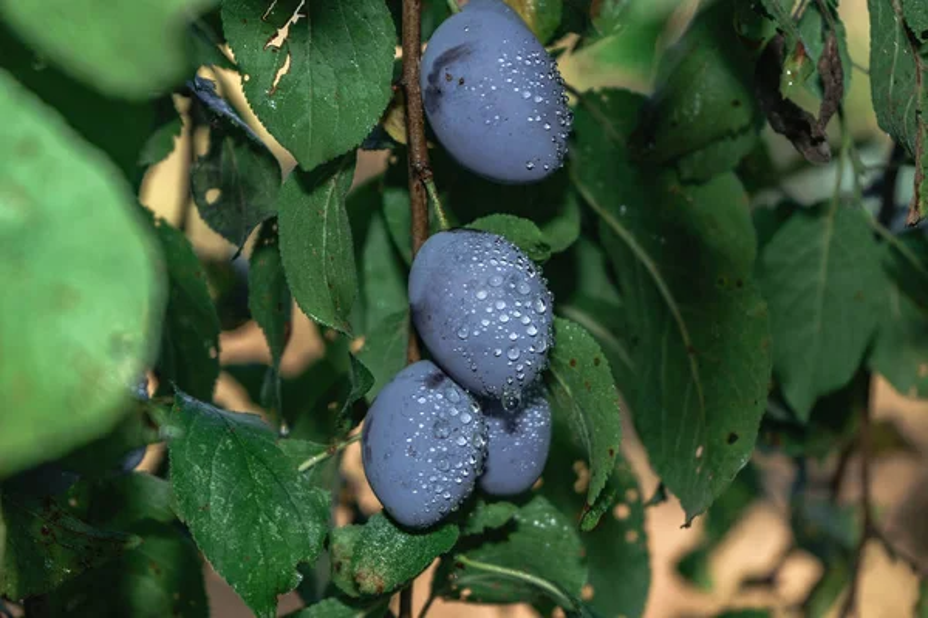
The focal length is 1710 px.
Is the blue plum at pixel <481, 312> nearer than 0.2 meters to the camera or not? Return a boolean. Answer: False
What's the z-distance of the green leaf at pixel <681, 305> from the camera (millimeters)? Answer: Roughly 470 millimeters from the viewpoint.
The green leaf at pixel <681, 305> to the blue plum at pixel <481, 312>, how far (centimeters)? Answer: Roughly 11.4 centimeters.
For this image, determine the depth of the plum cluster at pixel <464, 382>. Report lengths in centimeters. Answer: Around 38.3 centimeters.
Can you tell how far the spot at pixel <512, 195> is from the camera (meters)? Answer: Roughly 0.448 meters from the viewpoint.
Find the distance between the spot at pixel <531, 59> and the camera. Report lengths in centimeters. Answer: Roughly 38.9 centimeters from the viewpoint.
